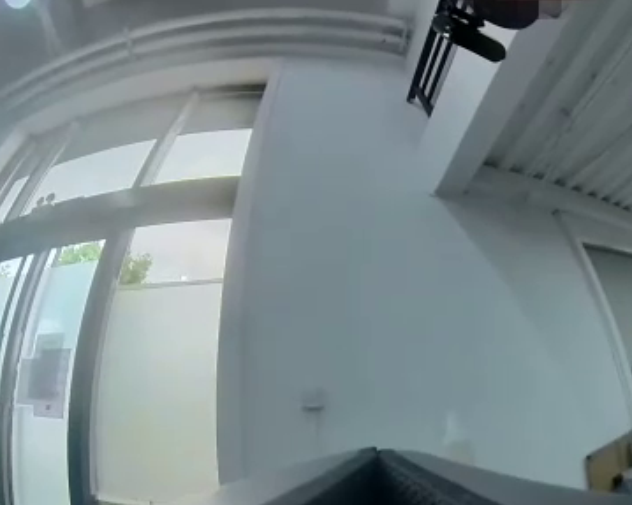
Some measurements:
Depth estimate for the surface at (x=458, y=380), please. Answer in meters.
0.966 meters
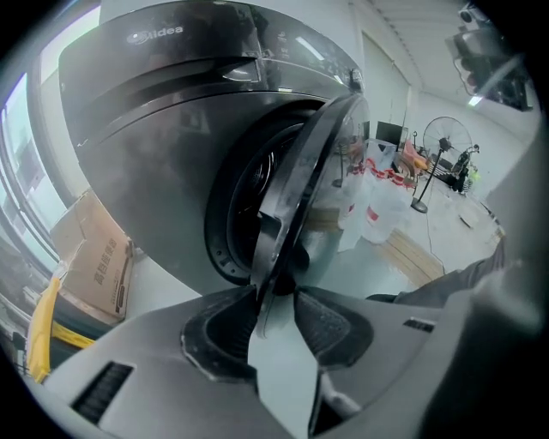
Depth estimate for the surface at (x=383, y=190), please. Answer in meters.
0.715 meters
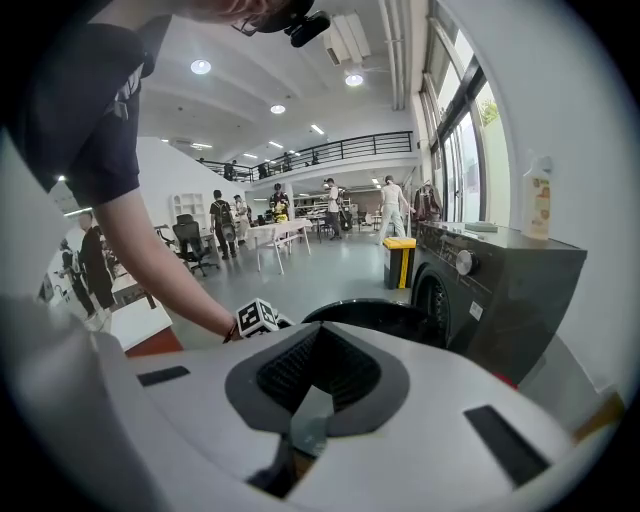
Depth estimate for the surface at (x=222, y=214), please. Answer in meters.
3.348 meters
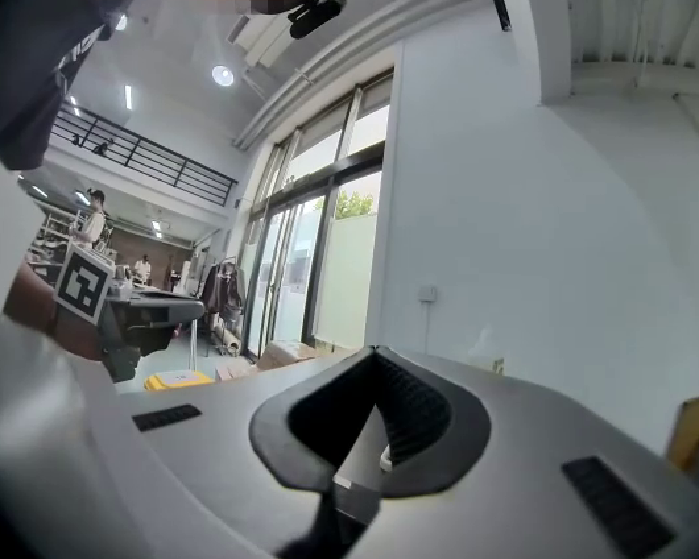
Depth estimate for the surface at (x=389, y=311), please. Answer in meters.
1.174 meters
